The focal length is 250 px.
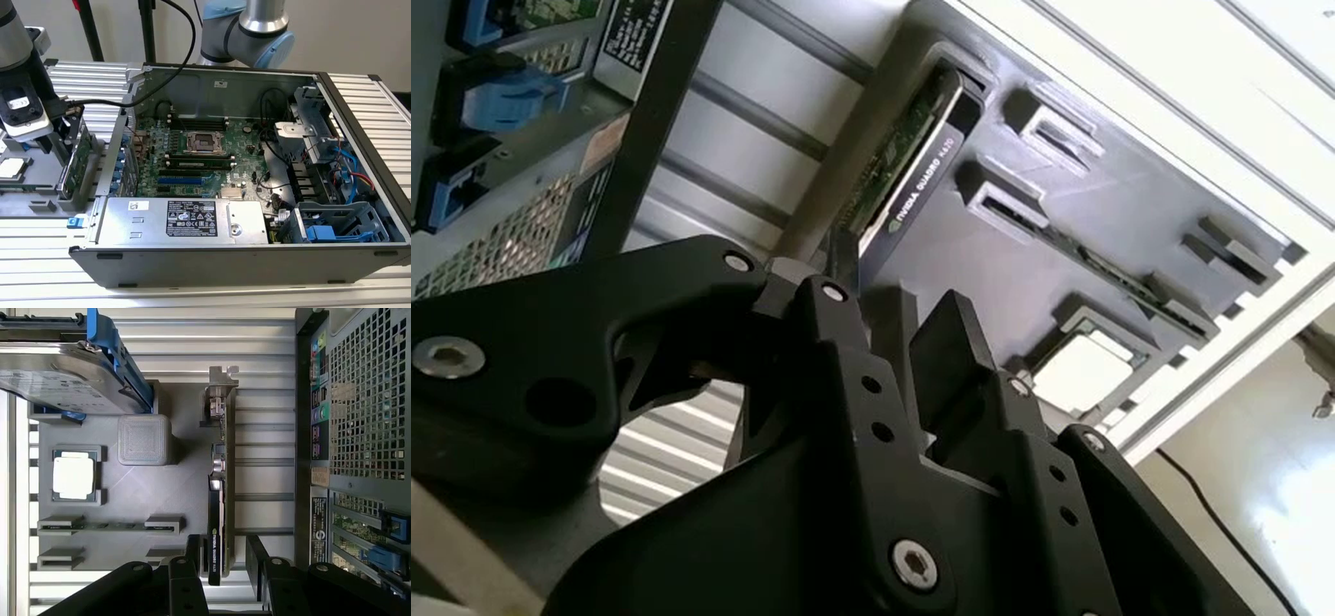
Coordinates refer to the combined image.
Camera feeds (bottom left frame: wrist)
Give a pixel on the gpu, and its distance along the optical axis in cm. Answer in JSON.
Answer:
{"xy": [218, 501], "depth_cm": 20.6}

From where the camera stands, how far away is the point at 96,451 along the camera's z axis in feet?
0.878

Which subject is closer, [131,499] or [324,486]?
[324,486]

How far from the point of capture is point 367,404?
6.87 inches

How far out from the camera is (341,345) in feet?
0.671

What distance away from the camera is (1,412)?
28.3cm

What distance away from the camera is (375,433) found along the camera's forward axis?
0.166 m

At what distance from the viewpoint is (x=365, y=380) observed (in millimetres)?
175

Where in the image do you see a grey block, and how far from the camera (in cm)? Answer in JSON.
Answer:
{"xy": [144, 439], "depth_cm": 14.1}

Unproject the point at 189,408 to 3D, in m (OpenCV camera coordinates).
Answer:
(-0.018, -0.061, 0.279)

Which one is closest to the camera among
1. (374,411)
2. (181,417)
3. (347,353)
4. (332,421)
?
(374,411)

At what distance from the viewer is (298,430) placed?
10.43 inches

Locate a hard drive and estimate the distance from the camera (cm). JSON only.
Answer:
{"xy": [65, 379], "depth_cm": 17.0}

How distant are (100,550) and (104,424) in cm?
13.9

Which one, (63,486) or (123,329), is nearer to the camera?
(63,486)

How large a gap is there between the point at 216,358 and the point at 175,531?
0.194 m

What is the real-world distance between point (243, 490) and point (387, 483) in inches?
5.91

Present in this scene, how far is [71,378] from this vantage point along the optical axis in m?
0.169

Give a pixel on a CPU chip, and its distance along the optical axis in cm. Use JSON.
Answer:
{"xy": [74, 477], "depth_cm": 26.3}

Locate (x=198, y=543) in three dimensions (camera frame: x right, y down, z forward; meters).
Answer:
(-0.004, 0.043, 0.139)

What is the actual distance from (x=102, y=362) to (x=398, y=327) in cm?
17.3
